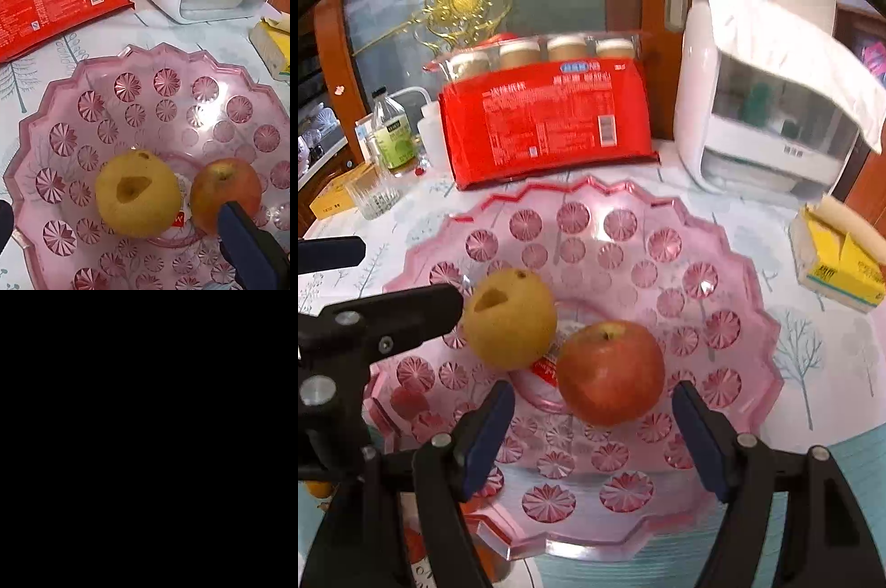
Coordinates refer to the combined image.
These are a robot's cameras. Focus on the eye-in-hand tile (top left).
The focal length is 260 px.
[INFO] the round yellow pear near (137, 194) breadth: 64mm
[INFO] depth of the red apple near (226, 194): 185mm
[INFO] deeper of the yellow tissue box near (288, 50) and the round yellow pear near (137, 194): the yellow tissue box
